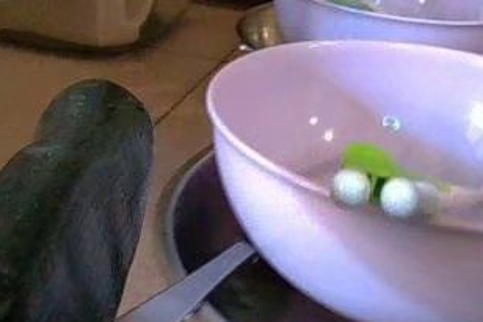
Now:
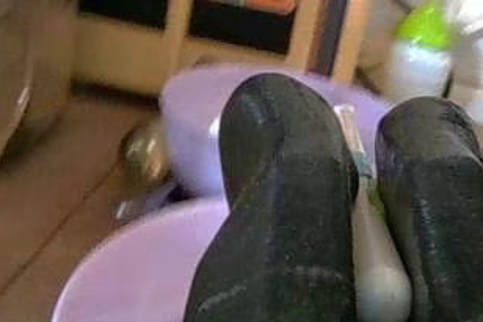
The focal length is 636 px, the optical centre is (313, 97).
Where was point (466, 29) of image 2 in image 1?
out of view
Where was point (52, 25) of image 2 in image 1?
out of view
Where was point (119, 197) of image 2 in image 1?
hidden
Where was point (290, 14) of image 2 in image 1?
out of view
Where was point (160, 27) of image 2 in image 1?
out of view
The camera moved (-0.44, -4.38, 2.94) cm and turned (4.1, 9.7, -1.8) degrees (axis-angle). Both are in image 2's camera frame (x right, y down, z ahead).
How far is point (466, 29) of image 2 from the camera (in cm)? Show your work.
Same point in image 1: out of view, so can't triangulate
Depth by eye ≈ 57.5 cm
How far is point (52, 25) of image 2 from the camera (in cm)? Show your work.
Same point in image 1: out of view, so can't triangulate
Depth by eye ≈ 34.1 cm
